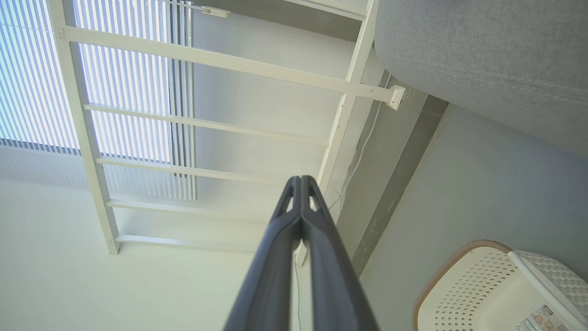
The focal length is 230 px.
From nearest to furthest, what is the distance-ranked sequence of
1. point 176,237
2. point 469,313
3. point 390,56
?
point 390,56 → point 469,313 → point 176,237

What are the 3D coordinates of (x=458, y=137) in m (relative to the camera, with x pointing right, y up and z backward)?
(0.423, 0.070, -0.569)

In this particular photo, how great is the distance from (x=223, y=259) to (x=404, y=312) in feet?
2.486

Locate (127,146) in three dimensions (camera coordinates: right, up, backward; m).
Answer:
(-0.694, 0.075, -0.919)

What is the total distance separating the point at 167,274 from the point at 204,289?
0.583 ft

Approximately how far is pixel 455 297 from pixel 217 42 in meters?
1.017

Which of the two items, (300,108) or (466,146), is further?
(300,108)

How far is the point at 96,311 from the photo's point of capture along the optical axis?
867mm

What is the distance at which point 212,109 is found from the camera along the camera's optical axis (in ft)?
3.106

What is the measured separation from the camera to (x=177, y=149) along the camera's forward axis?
37.16 inches

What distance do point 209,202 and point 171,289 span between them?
1.329 feet

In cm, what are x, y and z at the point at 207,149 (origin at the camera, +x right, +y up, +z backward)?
(-39.6, 7.0, -103.6)

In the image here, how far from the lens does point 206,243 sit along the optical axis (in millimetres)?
1010

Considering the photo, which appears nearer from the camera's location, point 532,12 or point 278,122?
point 532,12

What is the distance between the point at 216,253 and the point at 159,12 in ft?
3.240

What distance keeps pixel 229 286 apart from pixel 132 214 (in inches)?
21.76

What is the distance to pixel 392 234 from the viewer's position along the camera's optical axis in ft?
2.558

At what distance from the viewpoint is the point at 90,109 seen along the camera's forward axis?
742 millimetres

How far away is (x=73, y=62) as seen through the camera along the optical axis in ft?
2.051

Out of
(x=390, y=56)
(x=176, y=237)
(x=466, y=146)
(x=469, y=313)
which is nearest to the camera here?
(x=390, y=56)

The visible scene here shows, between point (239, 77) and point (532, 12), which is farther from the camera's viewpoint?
point (239, 77)

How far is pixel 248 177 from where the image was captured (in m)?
0.844

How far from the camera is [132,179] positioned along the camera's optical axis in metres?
0.996
